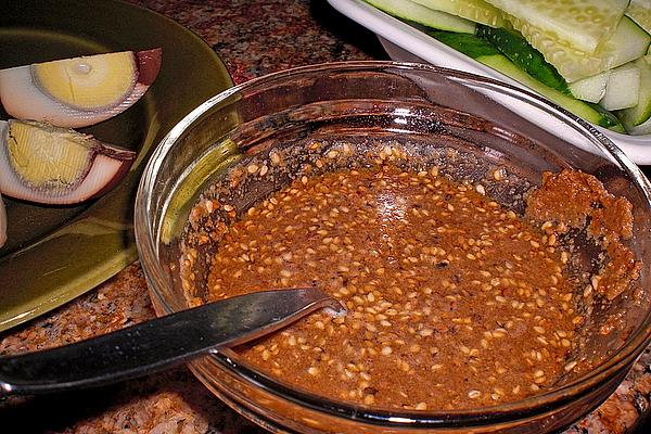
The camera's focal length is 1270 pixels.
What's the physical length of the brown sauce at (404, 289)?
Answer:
The overall length of the brown sauce at (404, 289) works out to 109 millimeters.
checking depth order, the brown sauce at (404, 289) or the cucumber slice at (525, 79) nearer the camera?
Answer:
Between the brown sauce at (404, 289) and the cucumber slice at (525, 79), the one that comes first in depth is the brown sauce.
